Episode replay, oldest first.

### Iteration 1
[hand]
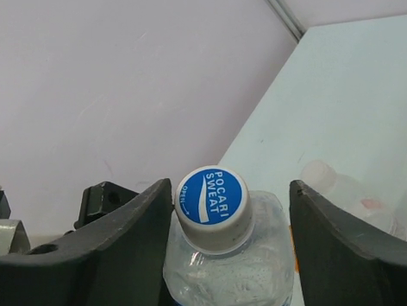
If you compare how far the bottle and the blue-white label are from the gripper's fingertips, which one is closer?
The blue-white label.


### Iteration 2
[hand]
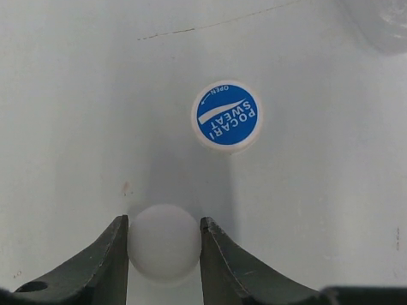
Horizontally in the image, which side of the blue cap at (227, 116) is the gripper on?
Left.

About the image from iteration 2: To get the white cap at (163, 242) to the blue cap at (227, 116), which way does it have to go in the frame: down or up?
Up.

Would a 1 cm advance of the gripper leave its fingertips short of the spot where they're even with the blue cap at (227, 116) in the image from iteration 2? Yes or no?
Yes.

